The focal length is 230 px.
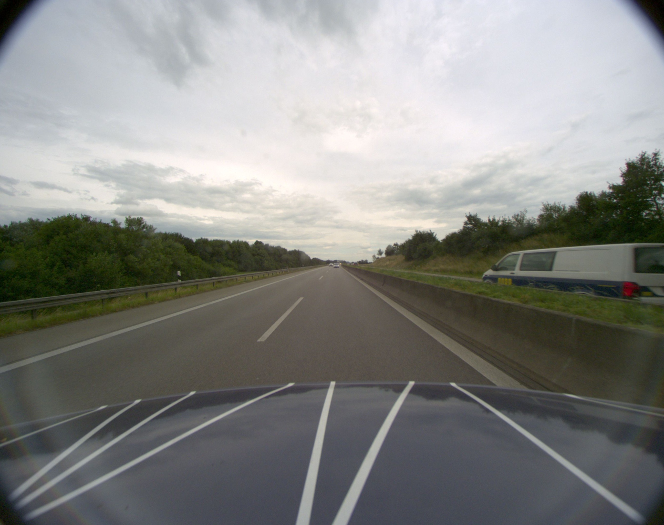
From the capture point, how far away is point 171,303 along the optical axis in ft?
35.9

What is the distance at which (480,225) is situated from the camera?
39.2m

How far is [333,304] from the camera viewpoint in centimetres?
939

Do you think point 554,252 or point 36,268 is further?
point 554,252

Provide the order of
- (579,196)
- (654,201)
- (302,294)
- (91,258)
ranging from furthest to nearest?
(91,258) > (579,196) > (654,201) > (302,294)

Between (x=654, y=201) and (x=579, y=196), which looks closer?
(x=654, y=201)

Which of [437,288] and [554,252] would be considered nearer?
[437,288]

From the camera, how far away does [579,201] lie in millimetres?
23344

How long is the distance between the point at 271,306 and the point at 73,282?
28.8 metres

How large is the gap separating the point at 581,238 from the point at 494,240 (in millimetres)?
11125

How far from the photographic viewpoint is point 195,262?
1784 inches

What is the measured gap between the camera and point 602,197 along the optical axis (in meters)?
20.1

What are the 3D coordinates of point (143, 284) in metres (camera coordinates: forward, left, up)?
(33.27, 27.11, -2.70)

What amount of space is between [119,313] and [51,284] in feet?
61.4

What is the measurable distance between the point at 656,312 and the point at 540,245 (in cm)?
2968

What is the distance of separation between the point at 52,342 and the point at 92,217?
5011cm

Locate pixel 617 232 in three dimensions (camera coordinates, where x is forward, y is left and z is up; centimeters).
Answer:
(1837, -2239, 253)

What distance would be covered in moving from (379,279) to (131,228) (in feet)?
125

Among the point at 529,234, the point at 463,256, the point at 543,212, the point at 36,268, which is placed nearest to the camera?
the point at 36,268

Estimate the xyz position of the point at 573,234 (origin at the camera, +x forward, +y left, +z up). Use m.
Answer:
(23.22, -23.89, 3.01)

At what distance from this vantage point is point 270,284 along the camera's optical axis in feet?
61.5

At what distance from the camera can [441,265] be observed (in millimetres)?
44879

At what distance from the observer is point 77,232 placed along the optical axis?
32220 millimetres
